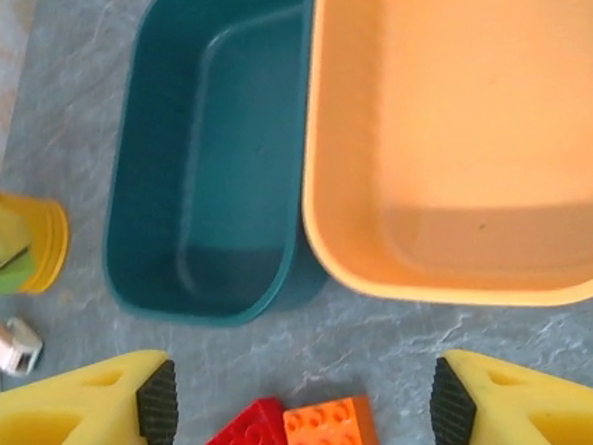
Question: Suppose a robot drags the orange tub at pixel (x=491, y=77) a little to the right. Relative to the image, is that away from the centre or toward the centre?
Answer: Away from the centre.

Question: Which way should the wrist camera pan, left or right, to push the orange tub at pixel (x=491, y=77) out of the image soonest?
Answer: Left.

